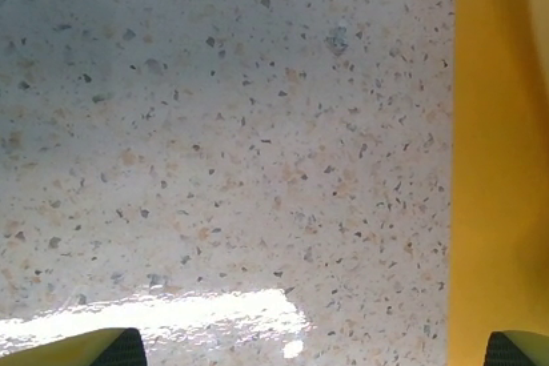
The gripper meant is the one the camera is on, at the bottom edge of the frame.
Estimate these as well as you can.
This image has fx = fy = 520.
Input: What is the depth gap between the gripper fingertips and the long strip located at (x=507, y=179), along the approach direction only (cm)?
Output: 11.4 centimeters
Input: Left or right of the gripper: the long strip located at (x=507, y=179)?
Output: right
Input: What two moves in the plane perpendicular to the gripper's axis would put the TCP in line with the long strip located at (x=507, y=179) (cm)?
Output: right by 7.6 centimeters / down by 2.6 centimeters
